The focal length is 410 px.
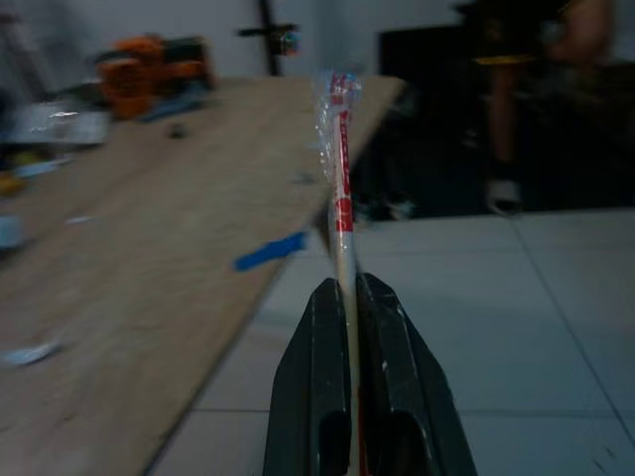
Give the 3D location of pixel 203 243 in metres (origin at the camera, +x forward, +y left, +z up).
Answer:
(0.334, 0.099, -0.005)

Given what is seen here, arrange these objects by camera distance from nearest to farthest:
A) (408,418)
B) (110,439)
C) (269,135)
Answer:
(408,418)
(110,439)
(269,135)

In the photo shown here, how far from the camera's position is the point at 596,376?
92.0 cm

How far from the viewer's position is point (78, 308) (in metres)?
0.294

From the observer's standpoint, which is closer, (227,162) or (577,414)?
(227,162)

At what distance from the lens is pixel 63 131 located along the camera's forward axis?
1.792ft

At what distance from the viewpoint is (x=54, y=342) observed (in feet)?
0.890

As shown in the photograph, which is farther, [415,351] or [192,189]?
[192,189]

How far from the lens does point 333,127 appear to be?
5.79 inches

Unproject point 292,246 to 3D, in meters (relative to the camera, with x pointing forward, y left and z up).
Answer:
(0.313, 0.024, -0.007)

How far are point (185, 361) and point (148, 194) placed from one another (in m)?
0.228

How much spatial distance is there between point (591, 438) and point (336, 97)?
980 mm

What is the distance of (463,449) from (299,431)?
2.6 centimetres

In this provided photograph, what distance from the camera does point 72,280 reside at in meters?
0.322

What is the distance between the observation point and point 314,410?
6.5cm

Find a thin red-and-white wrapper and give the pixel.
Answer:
[339, 178]

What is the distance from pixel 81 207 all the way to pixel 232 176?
0.519 feet

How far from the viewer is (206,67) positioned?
26.12 inches
